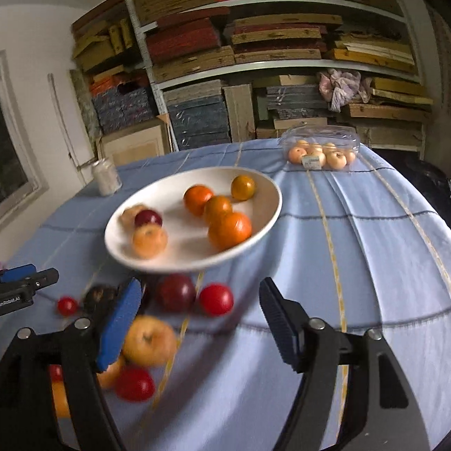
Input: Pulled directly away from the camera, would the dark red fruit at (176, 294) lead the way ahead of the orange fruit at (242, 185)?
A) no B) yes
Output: A)
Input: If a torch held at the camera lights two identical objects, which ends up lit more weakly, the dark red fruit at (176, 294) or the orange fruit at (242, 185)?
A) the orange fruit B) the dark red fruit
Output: A)
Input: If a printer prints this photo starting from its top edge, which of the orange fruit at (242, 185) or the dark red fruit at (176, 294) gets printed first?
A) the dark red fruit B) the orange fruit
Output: B)
